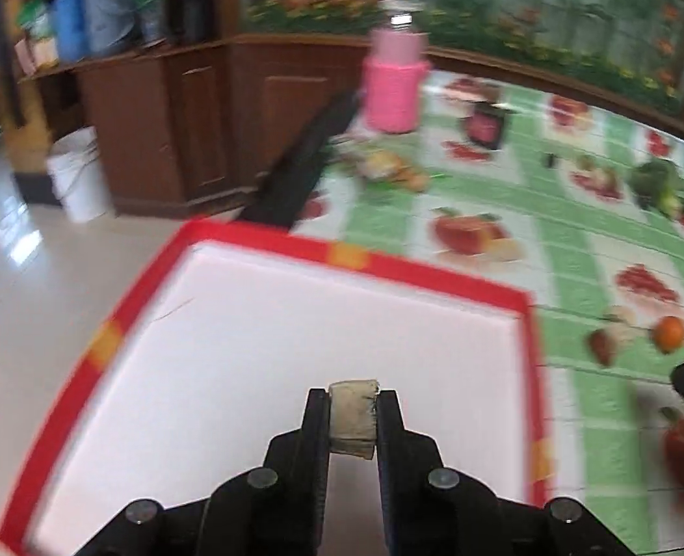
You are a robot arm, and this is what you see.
For the red-rimmed box at pixel (253, 339) and the pink jar at pixel (394, 82), whose distance to the camera is larger? pink jar
Quick check: how far is the pink jar at pixel (394, 82) from the point at (669, 213) in cm? Digits only. 43.8
Can you see whether the point at (127, 86) or the point at (169, 435) is farther from the camera? point at (127, 86)
distance from camera to the point at (550, 82) in cm? Digits only. 109.9
depth from camera for the point at (197, 66)
Give it in cm. Digits only. 122.2
So which is further, the point at (495, 388) or the point at (564, 137)? point at (564, 137)
I'd like the distance from the camera to the point at (669, 213). Give it in cm. Digits only. 43.6
